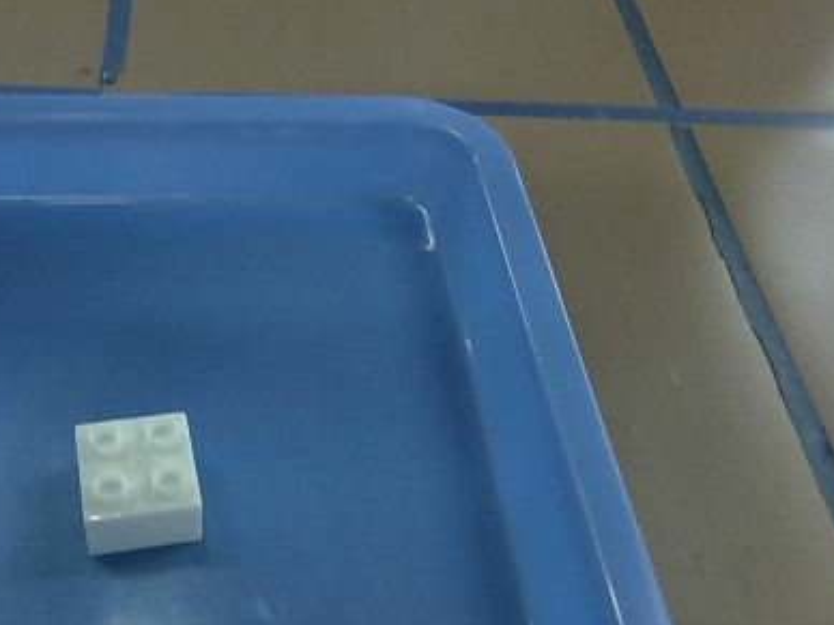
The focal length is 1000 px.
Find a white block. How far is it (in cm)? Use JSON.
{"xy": [138, 477], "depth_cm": 27.3}
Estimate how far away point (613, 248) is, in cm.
37.2
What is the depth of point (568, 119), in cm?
41.9
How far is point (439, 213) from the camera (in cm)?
36.6
